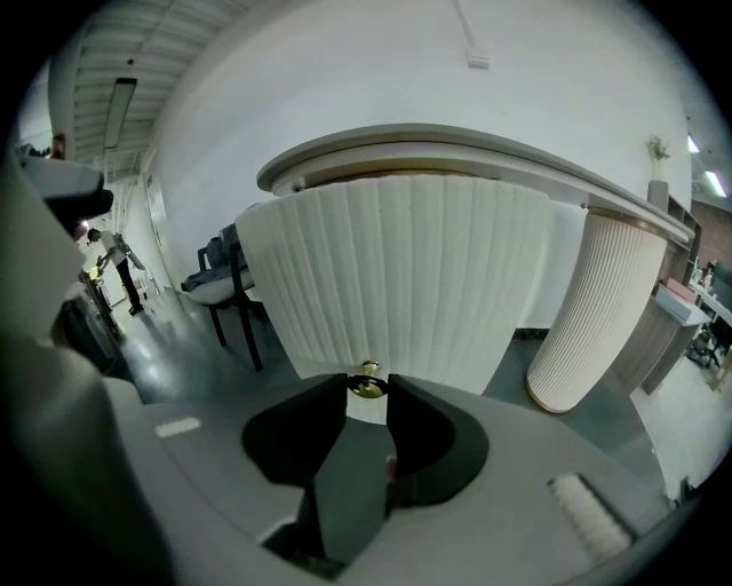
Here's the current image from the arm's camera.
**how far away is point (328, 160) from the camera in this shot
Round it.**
14cm

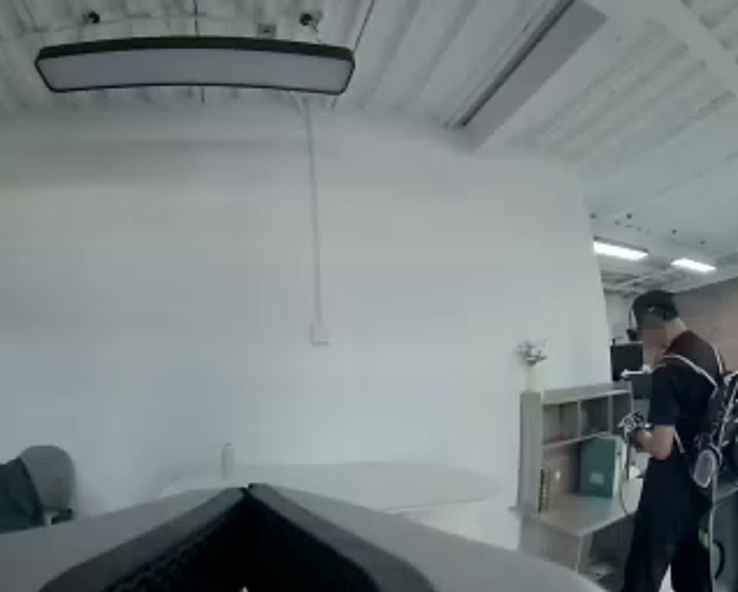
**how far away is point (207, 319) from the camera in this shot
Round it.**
143cm

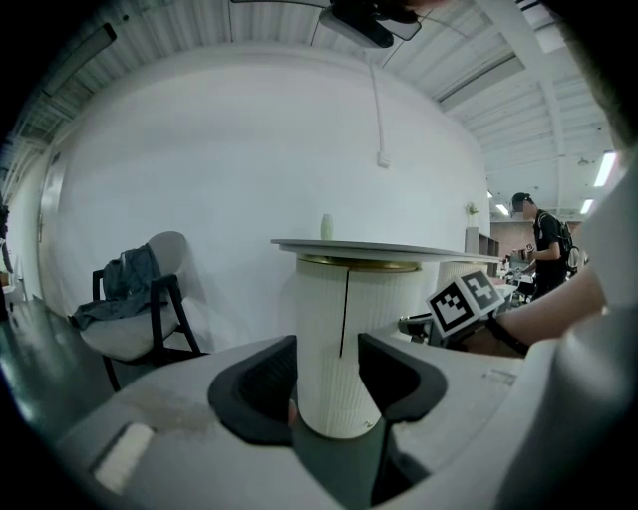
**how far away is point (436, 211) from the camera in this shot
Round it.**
107cm

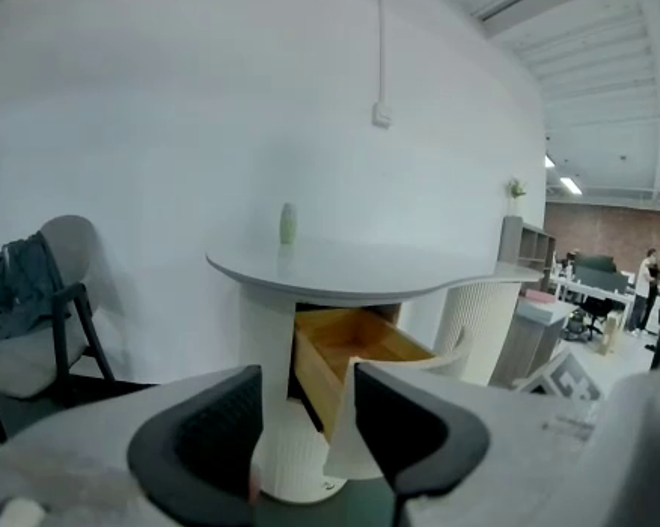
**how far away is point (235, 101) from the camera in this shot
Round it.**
69cm

